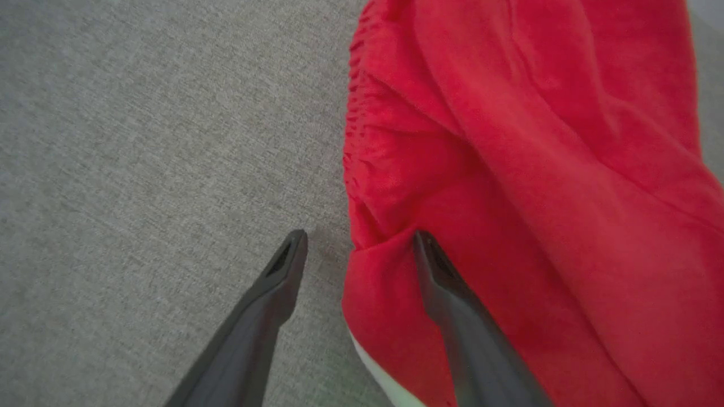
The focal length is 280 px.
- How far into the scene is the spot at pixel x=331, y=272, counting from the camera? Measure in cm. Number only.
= 10.9
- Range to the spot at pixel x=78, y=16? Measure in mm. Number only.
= 115
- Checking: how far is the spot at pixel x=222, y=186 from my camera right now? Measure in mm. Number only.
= 110
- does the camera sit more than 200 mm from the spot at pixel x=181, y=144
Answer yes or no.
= no
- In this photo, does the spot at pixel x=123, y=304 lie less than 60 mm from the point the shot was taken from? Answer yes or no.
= no
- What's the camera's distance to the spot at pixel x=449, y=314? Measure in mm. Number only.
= 73
